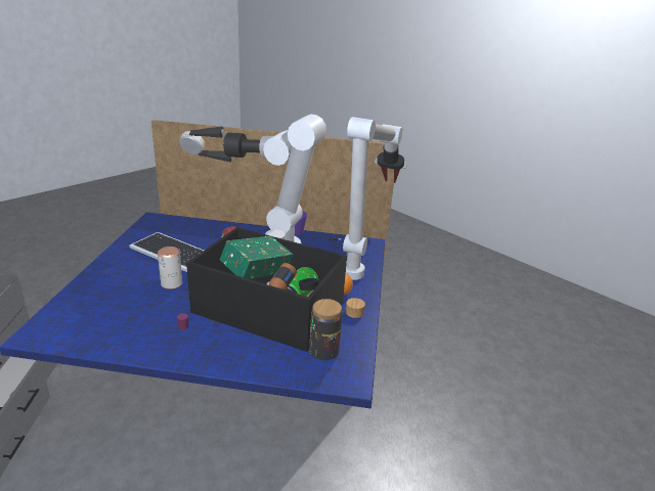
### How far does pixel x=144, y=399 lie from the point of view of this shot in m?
~2.42 meters

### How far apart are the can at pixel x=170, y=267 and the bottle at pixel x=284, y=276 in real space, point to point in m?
~0.40 meters

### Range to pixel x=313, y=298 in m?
~1.33 meters

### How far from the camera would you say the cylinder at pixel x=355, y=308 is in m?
~1.52 meters

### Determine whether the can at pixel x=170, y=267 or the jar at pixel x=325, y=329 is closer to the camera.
The jar

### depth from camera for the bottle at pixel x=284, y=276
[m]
~1.41 meters

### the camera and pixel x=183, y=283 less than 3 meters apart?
Yes

